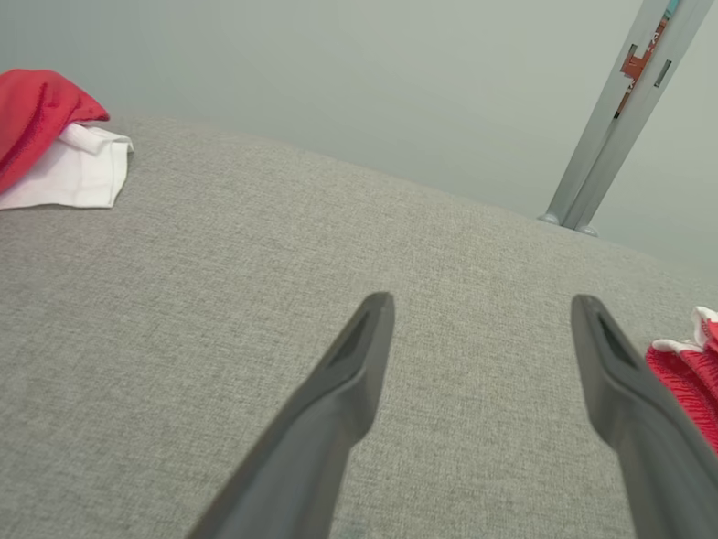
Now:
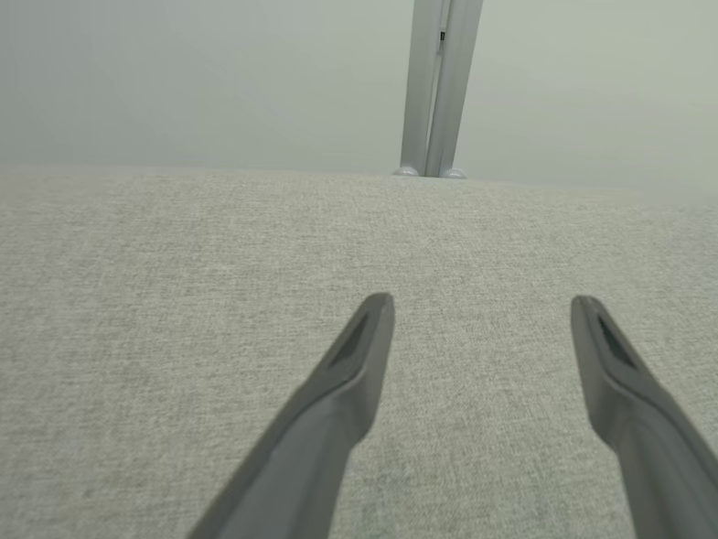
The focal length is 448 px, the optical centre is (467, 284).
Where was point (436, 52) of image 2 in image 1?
[608, 128]
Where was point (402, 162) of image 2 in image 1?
[548, 210]
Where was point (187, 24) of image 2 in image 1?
[425, 67]
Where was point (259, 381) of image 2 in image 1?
[510, 345]
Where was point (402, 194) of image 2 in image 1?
[581, 245]
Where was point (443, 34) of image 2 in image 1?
[617, 114]
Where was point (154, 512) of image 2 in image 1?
[465, 397]
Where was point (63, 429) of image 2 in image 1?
[411, 338]
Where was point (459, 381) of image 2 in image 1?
hidden
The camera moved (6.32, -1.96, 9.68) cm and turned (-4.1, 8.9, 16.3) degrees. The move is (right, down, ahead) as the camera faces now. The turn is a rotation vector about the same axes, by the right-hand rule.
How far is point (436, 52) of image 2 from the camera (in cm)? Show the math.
Match in image 1: (608, 128)
Lens distortion: small
Without the rotation = (608, 128) rotated by (4.1, -8.9, -16.3) degrees = (485, 72)
Parallax in x = 485 - 436 = 49 px
Pixels from centre = 485 - 467 = 18 px
Depth = (focal length · move right - pixels from centre · move ahead) / parallax = (448 · 6.32 - 18 · 9.68) / 49 = (2831.36 - 174.24) / 49 = 2657.12 / 49 = 54.2 cm
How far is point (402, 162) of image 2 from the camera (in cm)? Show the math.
Match in image 1: (548, 210)
Lens distortion: small
Without the rotation = (548, 210) rotated by (4.1, -8.9, -16.3) degrees = (451, 168)
Parallax in x = 451 - 402 = 49 px
Pixels from centre = 451 - 467 = -16 px
Depth = (focal length · move right - pixels from centre · move ahead) / parallax = (448 · 6.32 - (-16) · 9.68) / 49 = (2831.36 - (-154.88)) / 49 = 2986.24 / 49 = 60.9 cm
